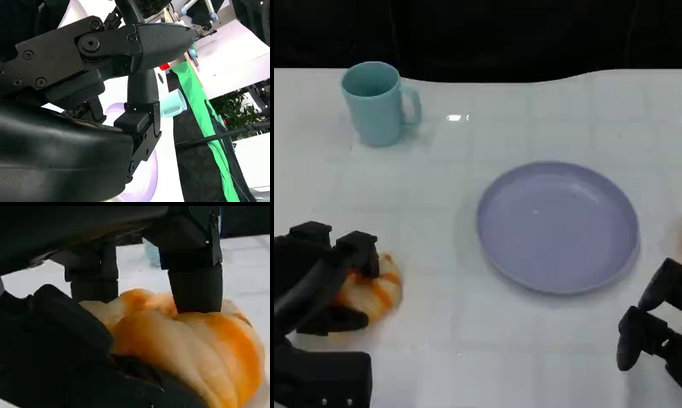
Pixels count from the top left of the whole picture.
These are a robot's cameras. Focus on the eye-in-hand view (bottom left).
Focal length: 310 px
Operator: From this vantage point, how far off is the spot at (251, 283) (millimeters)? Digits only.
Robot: 281
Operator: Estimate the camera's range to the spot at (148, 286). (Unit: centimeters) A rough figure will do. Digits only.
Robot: 32
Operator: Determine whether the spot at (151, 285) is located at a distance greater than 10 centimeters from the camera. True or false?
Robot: True
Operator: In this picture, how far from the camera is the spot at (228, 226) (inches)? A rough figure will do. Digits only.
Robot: 28
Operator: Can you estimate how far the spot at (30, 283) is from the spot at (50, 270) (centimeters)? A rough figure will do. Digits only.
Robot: 7
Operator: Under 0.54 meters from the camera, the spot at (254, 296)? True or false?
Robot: True
